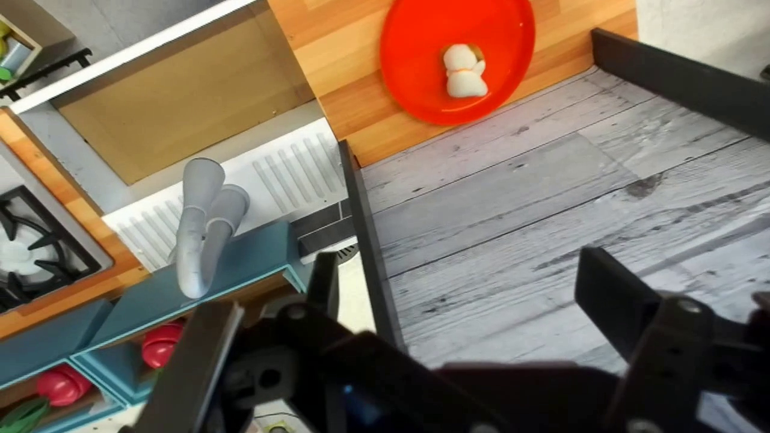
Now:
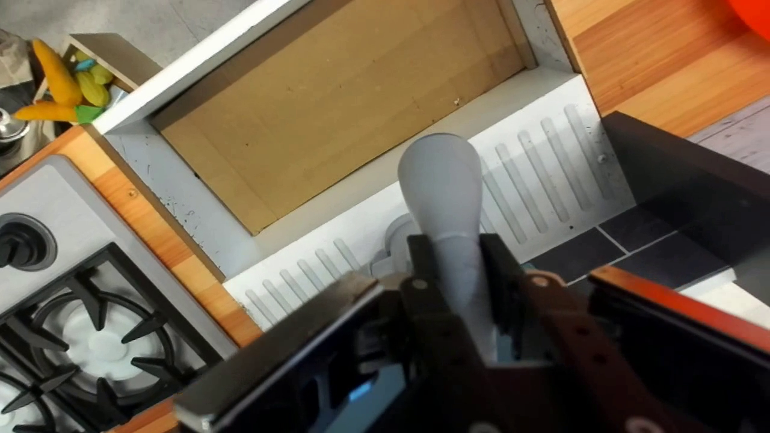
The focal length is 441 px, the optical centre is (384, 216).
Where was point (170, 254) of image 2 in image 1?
[64, 195]
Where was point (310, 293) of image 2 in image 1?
[162, 227]
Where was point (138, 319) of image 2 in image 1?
[40, 235]
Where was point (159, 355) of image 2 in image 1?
[54, 259]
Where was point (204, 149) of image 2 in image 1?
[92, 124]
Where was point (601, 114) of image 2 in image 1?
[338, 139]
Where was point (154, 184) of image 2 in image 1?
[54, 148]
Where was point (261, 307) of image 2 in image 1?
[128, 234]
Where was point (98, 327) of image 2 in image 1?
[11, 238]
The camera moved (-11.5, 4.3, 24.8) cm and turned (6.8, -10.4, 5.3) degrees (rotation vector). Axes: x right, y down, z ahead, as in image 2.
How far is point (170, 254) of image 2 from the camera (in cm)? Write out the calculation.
Same point in image 1: (64, 195)
Lens distortion: small
Without the rotation = (64, 195) rotated by (-6.8, 10.4, -5.3) degrees = (174, 270)
Parallax in y = 270 − 254 = 16 px
Pixels from centre = 270 − 216 = 54 px
Depth = (focal length × move down − pixels from centre × move ahead) ÷ parallax = (441 × 4.3 − 54 × 24.8) ÷ 16 = (1896.3 − 1339.2) ÷ 16 = 557.1 ÷ 16 = 34.8 cm
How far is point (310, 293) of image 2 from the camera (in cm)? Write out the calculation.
Same point in image 1: (162, 227)
Lens distortion: small
Without the rotation = (162, 227) rotated by (-6.8, 10.4, -5.3) degrees = (257, 293)
Parallax in x = 257 − 310 = -53 px
Pixels from centre = 257 − 384 = -127 px
Depth = (focal length × move right − pixels from centre × move ahead) ÷ parallax = (441 × (-11.5) − (-127) × 24.8) ÷ (-53) = (-5071.5 − (-3149.6)) ÷ (-53) = -1921.9 ÷ (-53) = 36.3 cm
